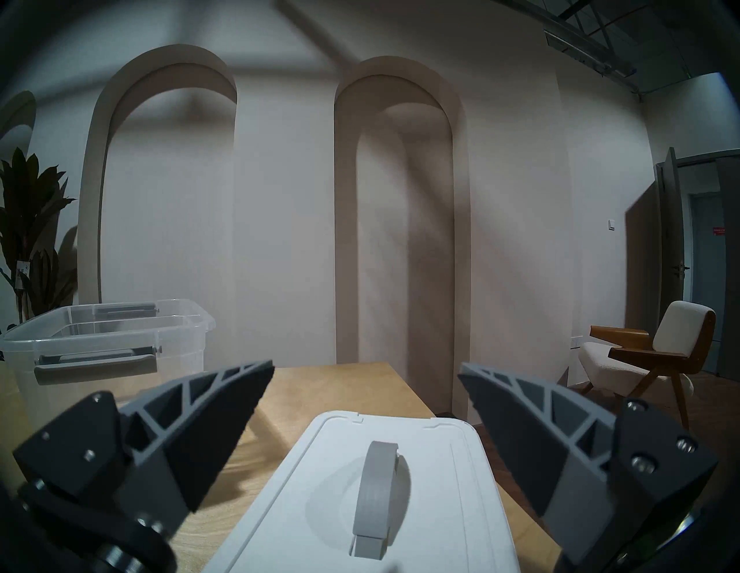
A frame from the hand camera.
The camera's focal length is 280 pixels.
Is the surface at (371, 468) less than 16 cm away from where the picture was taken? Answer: No.
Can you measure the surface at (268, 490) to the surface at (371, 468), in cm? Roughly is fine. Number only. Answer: 10
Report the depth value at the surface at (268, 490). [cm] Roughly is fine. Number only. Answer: 23
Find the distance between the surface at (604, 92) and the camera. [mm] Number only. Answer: 2145
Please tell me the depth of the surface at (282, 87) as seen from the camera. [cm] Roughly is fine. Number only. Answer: 132
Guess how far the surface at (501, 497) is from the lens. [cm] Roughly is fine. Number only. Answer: 23
